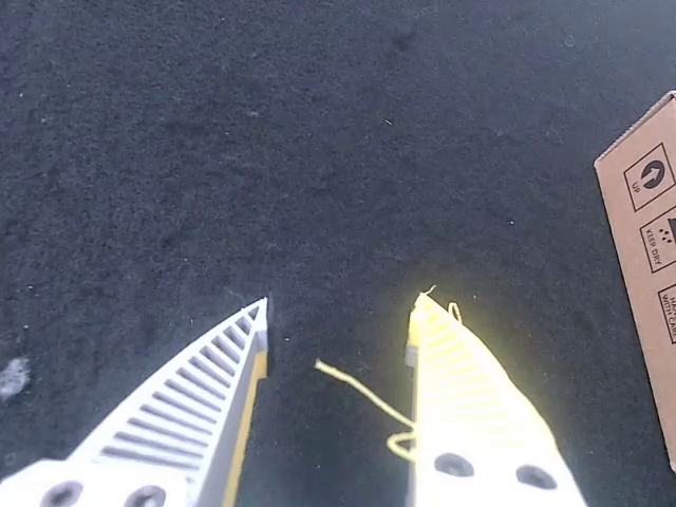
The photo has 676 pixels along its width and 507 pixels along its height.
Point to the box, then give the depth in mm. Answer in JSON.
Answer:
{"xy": [646, 254], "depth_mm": 208}

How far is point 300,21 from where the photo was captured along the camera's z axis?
25.8 cm

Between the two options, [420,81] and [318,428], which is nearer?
[318,428]

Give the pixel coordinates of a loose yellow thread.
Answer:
(364, 393)

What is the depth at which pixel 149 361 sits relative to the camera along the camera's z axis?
164 mm

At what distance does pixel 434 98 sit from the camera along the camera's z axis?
9.85 inches

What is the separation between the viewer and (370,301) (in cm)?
19.2

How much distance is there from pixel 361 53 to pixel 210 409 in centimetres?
21.7

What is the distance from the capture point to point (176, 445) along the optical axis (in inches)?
3.11

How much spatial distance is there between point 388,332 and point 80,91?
0.167m

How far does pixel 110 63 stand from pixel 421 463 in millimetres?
216

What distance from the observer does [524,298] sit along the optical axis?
0.677 feet

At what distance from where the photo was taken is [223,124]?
0.216m

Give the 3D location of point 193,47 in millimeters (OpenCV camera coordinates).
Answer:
(-64, -97, 234)

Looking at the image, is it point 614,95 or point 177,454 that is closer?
point 177,454

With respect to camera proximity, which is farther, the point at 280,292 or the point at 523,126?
the point at 523,126

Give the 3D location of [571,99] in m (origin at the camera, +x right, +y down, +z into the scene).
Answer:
(0.139, -0.083, 0.272)

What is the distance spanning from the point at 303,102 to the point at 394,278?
0.318ft

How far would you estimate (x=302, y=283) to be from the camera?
0.189 metres
